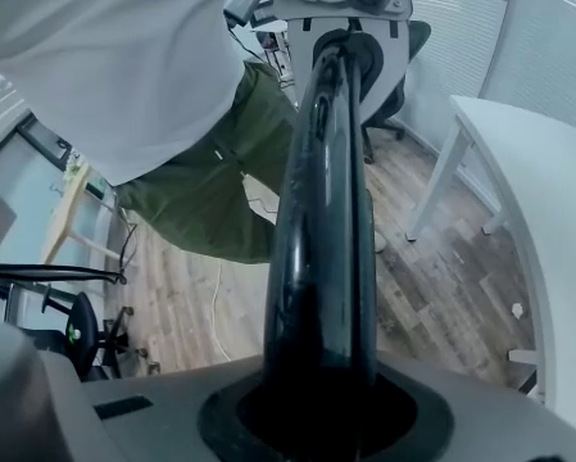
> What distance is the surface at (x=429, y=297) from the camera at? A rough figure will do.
The estimated depth of the surface at (x=429, y=297) from the camera is 30 inches.
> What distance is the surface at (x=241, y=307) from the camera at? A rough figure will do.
The estimated depth of the surface at (x=241, y=307) from the camera is 43 inches.
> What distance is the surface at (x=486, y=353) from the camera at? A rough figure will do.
The estimated depth of the surface at (x=486, y=353) from the camera is 20 inches.
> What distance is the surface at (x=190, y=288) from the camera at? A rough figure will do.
The estimated depth of the surface at (x=190, y=288) from the camera is 52 inches.
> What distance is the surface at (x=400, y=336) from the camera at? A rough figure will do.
The estimated depth of the surface at (x=400, y=336) from the camera is 29 inches.
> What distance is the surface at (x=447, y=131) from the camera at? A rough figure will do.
The estimated depth of the surface at (x=447, y=131) from the camera is 37 inches.
